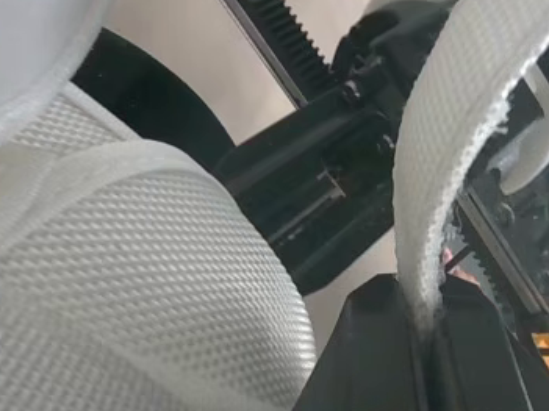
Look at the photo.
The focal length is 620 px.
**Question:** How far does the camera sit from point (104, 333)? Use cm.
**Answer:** 7

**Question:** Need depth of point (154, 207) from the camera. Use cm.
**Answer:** 9

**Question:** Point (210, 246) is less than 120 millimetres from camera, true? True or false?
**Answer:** True

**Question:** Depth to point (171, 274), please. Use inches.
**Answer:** 3

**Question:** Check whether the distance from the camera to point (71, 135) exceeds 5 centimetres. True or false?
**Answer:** True

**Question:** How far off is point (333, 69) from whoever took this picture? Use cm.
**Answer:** 16

